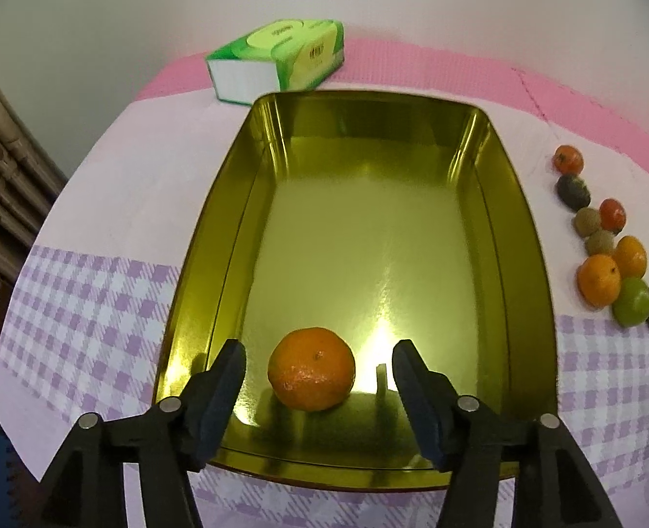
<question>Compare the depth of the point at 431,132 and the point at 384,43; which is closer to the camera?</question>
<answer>point at 431,132</answer>
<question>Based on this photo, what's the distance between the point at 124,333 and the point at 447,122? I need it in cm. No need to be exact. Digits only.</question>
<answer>28</answer>
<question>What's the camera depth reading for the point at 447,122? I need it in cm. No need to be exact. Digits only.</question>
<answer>20</answer>
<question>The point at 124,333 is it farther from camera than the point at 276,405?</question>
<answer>yes</answer>
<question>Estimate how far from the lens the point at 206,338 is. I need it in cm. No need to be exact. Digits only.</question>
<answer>15</answer>
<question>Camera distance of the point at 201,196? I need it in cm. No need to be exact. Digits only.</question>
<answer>22</answer>
